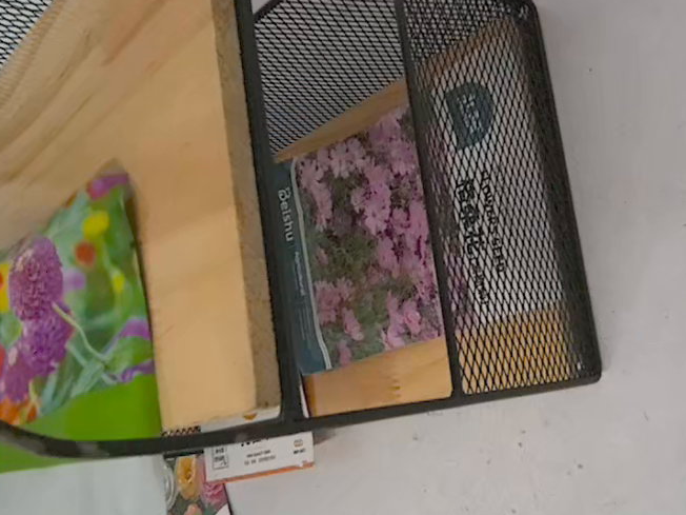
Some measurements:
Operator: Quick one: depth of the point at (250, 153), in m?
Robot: Approximately 0.192 meters.
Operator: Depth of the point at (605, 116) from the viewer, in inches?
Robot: Its depth is about 11.2 inches.
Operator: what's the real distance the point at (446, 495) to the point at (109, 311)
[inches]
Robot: About 7.7 inches apart.
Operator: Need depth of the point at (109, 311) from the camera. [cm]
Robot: Looks like 22.3 centimeters.
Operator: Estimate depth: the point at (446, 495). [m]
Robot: Around 0.344 meters.
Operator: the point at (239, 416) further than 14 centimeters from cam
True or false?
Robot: True
